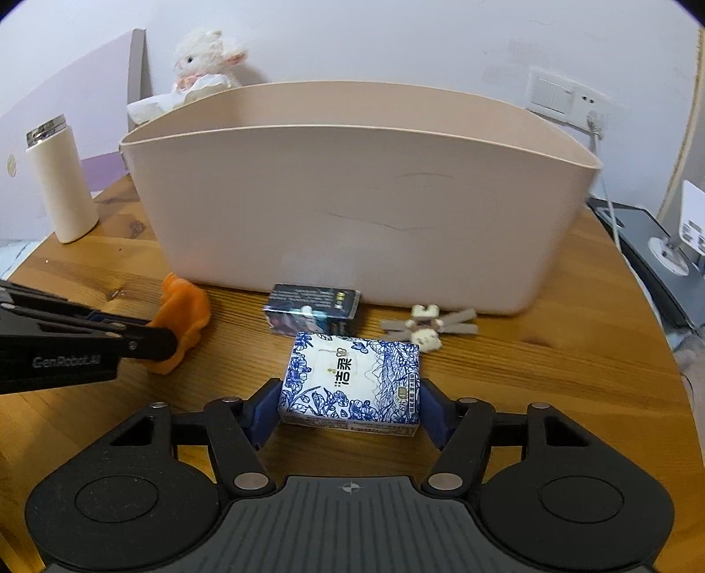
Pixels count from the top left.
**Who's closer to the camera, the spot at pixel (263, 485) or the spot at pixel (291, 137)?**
the spot at pixel (263, 485)

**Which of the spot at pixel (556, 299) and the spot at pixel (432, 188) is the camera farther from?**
the spot at pixel (556, 299)

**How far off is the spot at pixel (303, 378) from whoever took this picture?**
about 13.7 centimetres

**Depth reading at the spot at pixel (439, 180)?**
about 13.6 centimetres

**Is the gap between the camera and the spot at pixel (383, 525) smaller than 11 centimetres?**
yes

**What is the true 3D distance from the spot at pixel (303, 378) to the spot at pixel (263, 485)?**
about 8.0 centimetres

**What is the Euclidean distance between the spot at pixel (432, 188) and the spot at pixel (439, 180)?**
about 0.5 centimetres

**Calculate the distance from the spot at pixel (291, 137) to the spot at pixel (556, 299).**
about 22.7 centimetres

